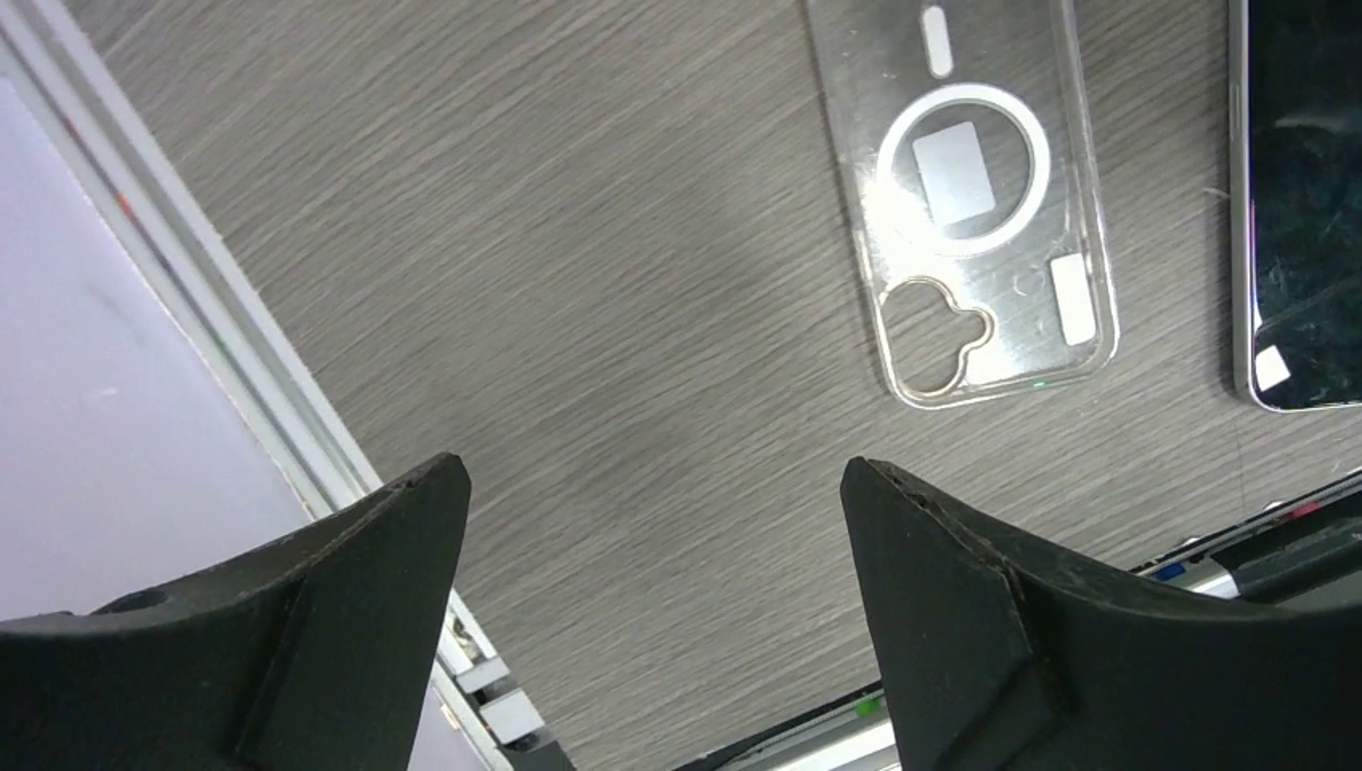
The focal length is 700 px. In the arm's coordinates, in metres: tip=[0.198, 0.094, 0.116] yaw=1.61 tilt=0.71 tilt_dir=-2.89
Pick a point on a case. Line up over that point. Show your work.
Case: at (953, 76)
Going straight down, the gripper lands at: (722, 383)
Error right in the image ≈ 0.074 m
Error up in the image ≈ 0.104 m
Image right, in the arm's axes = (cos(yaw), sin(yaw)) = (cos(1.61), sin(1.61)) = (-0.039, 0.999)
Image up, in the arm's axes = (-sin(yaw), cos(yaw)) = (-0.999, -0.039)
Move = error right × image right + error up × image up = 0.074 × (-0.039, 0.999) + 0.104 × (-0.999, -0.039) = (-0.107, 0.070) m
Goal = tip + move = (0.198, 0.094) + (-0.107, 0.070) = (0.091, 0.164) m
Length of the move = √((-0.107)² + 0.070²) = 0.128 m
Lined up already (within 0.02 m)? 0.128 ≥ 0.02, so no
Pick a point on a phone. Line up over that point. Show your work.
Phone: at (1293, 36)
Going straight down, the gripper lands at: (722, 383)
Error right in the image ≈ 0.169 m
Error up in the image ≈ 0.111 m
Image right, in the arm's axes = (cos(yaw), sin(yaw)) = (cos(1.61), sin(1.61)) = (-0.039, 0.999)
Image up, in the arm's axes = (-sin(yaw), cos(yaw)) = (-0.999, -0.039)
Move = error right × image right + error up × image up = 0.169 × (-0.039, 0.999) + 0.111 × (-0.999, -0.039) = (-0.117, 0.165) m
Goal = tip + move = (0.198, 0.094) + (-0.117, 0.165) = (0.081, 0.259) m
Length of the move = √((-0.117)² + 0.165²) = 0.202 m
Lined up already (within 0.02 m)? 0.202 ≥ 0.02, so no
